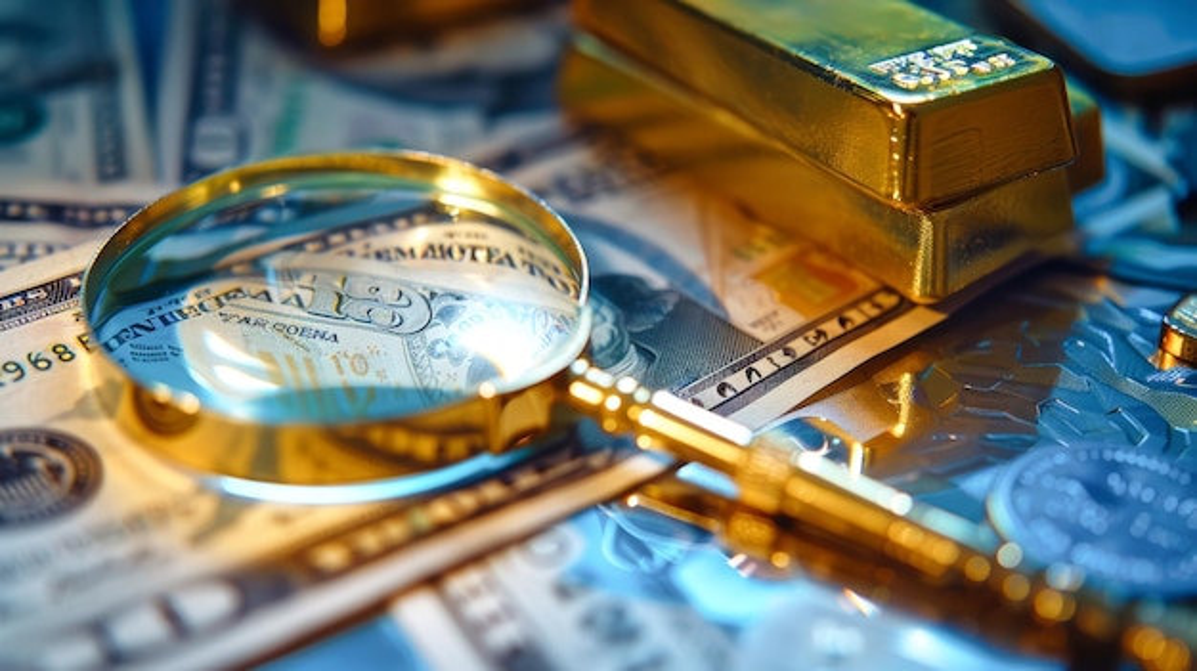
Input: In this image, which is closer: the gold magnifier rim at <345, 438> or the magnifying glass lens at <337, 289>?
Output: The gold magnifier rim.
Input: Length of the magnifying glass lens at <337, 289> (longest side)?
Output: 8 centimetres.
